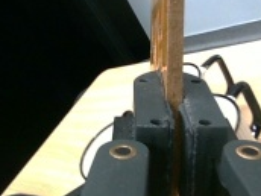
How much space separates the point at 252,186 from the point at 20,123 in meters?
1.552

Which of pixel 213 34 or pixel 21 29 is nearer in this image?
pixel 21 29

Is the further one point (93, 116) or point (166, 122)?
point (93, 116)

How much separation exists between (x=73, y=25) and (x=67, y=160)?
1.281 m

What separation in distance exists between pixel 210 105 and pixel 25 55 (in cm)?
155.5

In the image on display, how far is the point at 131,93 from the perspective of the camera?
2.023 feet

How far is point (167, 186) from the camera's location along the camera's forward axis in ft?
0.274

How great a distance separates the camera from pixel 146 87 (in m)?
0.110

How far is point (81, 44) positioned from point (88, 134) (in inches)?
48.91

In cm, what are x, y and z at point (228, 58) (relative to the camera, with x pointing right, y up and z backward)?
(15.9, 6.4, -52.6)

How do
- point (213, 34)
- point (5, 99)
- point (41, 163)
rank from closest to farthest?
1. point (41, 163)
2. point (5, 99)
3. point (213, 34)

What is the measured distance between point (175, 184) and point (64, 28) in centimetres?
168.4

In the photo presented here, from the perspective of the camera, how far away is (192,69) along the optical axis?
1.219 feet

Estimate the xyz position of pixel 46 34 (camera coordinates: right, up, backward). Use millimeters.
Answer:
(-415, 316, -1621)

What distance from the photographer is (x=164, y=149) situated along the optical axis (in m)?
0.081

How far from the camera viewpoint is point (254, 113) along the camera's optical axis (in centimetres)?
34.5

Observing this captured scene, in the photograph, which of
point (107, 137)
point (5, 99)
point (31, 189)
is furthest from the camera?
point (5, 99)

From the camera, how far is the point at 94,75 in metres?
1.841

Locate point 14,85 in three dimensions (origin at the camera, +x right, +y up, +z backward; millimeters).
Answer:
(-525, 57, -1505)

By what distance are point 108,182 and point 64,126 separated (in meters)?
0.612

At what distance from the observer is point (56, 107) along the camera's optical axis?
165.5cm

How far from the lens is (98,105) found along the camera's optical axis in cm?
65.5
